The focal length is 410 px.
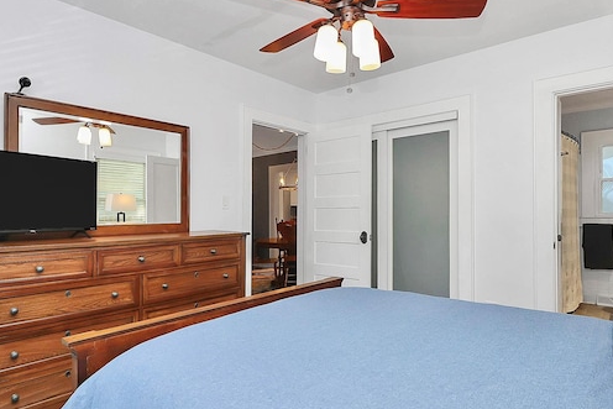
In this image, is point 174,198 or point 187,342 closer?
point 187,342

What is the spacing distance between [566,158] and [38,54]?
4939 millimetres

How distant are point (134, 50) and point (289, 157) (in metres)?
5.57

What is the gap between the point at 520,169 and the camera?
10.3ft

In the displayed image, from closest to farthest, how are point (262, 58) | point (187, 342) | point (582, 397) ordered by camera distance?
point (582, 397)
point (187, 342)
point (262, 58)

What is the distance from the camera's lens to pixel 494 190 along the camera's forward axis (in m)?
3.27

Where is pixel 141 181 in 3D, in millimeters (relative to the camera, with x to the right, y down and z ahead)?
(-1231, -172, 3122)

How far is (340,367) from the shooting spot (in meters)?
1.09

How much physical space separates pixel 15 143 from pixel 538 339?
9.44 ft

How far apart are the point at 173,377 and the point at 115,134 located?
2396 mm

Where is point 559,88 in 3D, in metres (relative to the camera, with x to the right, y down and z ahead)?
(1.87, -0.85, 2.98)

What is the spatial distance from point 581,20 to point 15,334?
3989 millimetres

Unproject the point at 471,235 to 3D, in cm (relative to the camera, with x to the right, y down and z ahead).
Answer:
(139, 26, 339)

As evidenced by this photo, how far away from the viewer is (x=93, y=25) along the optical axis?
9.49 feet

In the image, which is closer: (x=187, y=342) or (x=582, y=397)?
(x=582, y=397)

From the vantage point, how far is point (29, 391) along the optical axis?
2119 millimetres

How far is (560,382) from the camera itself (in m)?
0.98

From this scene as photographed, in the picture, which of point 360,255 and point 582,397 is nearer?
point 582,397

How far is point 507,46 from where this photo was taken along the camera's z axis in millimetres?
3251

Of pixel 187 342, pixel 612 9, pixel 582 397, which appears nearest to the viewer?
pixel 582 397

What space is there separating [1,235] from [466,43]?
3.48 m

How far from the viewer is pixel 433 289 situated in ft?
12.5

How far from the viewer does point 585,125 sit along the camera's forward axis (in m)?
4.89
